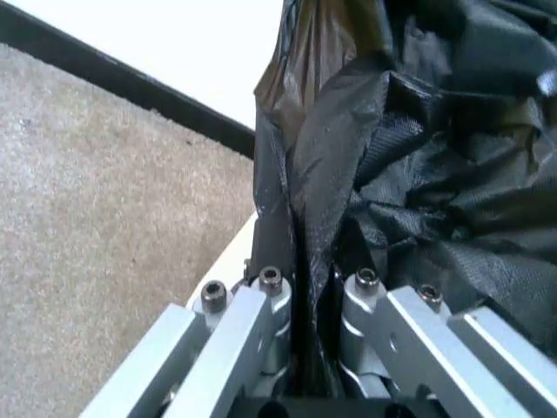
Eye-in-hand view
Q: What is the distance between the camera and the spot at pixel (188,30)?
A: 46.0 cm
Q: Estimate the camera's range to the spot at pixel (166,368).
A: 6.5 cm
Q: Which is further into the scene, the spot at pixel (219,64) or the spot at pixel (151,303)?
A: the spot at pixel (219,64)
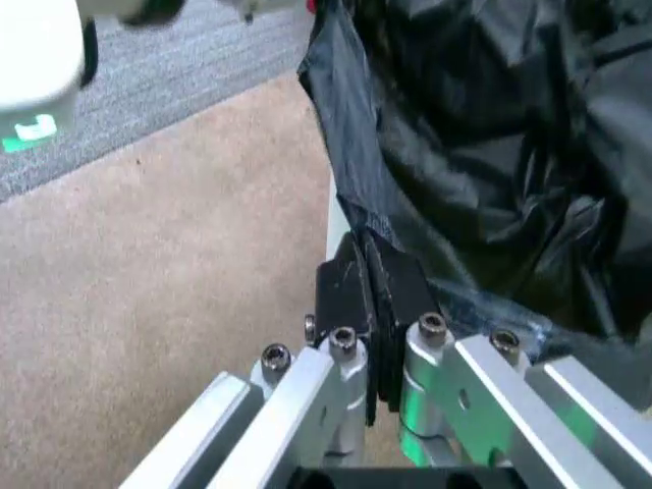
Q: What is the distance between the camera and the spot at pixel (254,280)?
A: 49.3 cm
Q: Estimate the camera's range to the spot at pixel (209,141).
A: 61.2 cm
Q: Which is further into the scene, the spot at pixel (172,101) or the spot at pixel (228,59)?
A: the spot at pixel (228,59)
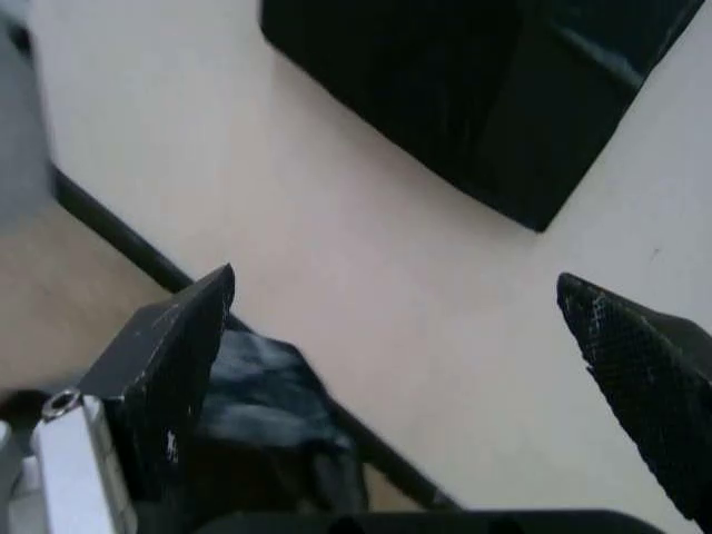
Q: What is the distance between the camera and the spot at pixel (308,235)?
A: 46.7 cm
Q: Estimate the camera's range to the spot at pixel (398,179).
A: 38.4 cm
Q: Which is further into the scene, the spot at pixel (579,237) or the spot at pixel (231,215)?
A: the spot at pixel (231,215)
